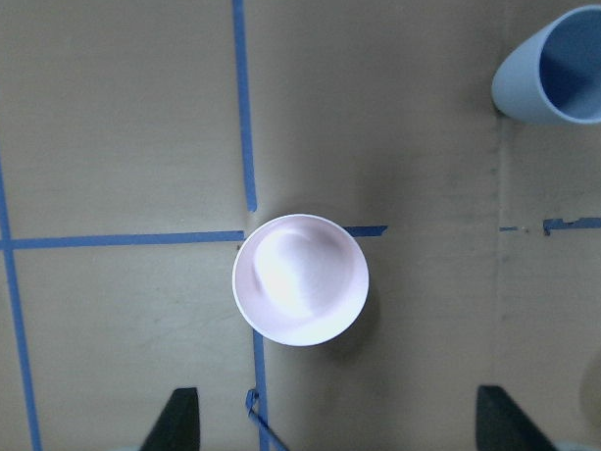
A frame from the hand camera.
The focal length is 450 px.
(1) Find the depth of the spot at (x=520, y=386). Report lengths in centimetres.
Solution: Estimated at 45.6 centimetres.
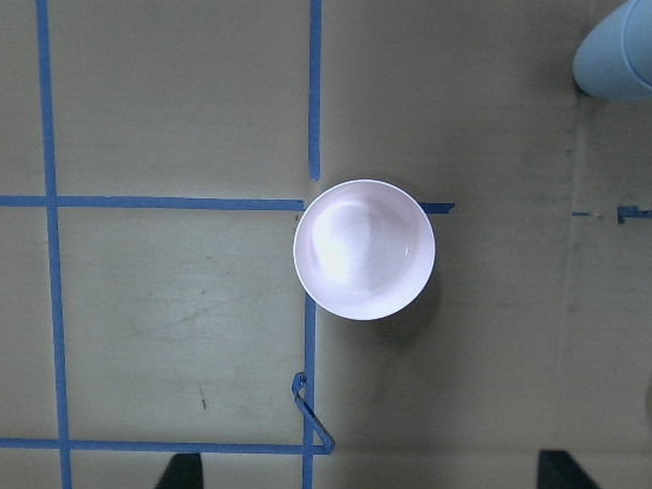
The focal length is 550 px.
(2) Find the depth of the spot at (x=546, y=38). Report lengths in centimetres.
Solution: Estimated at 47.8 centimetres.
